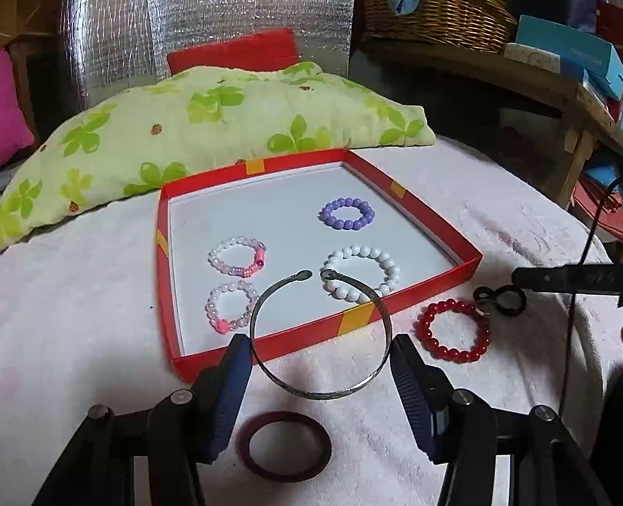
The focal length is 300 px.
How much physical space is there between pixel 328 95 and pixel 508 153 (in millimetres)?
666

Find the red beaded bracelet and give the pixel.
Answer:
[454, 331]

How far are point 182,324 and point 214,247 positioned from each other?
0.09 metres

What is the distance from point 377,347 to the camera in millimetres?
203

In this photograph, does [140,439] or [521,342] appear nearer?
[140,439]

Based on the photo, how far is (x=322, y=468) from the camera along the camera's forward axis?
0.452 ft

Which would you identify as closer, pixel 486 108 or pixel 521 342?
pixel 521 342

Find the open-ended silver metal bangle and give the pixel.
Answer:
[320,334]

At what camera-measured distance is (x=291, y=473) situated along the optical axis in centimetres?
13.6

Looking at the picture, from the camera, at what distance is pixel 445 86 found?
2.997 ft

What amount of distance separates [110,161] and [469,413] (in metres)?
0.48

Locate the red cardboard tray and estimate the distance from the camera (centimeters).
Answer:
(414, 298), 22.3 centimeters

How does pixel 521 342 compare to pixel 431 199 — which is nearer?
pixel 521 342

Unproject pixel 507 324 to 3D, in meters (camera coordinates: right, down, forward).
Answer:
(0.172, 0.061, 0.214)

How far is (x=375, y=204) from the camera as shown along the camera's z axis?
0.35 metres

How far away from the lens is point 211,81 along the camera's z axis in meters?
0.50

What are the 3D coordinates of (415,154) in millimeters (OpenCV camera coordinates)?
(200, -193, 529)

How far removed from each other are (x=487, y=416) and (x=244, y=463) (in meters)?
0.14

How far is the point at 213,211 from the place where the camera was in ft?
1.09

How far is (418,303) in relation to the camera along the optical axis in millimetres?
234
